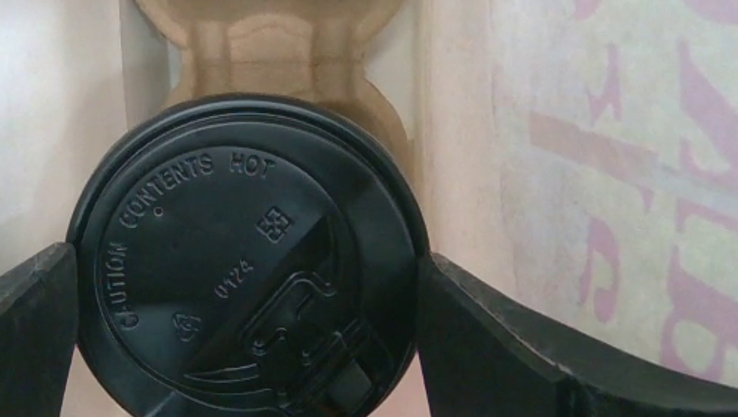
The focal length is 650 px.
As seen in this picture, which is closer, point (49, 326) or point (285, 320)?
point (49, 326)

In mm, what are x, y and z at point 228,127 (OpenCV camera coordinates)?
(-30, -17, 136)

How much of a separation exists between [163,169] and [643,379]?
0.096 m

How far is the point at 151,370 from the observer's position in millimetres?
139

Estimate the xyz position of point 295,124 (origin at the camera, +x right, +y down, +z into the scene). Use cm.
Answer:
(-1.6, -1.8, 13.9)

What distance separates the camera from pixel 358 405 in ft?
0.477

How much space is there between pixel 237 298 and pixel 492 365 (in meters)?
0.059

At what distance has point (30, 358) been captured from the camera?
10.5 cm

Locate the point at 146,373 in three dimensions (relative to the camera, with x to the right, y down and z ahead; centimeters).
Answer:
(-4.9, 3.7, 13.9)

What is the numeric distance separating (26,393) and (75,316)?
31 mm

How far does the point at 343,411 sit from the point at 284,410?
0.013m

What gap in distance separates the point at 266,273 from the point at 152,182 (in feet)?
0.103

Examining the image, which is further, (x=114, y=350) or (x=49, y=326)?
(x=114, y=350)

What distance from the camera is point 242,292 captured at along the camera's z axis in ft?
0.455

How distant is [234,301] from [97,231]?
1.32 inches

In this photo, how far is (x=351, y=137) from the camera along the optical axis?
14.1 cm

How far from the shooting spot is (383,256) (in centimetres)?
14.1

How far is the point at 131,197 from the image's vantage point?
134 mm

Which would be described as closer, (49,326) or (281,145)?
(49,326)

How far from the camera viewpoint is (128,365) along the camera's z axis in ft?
0.453

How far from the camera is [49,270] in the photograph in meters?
0.117
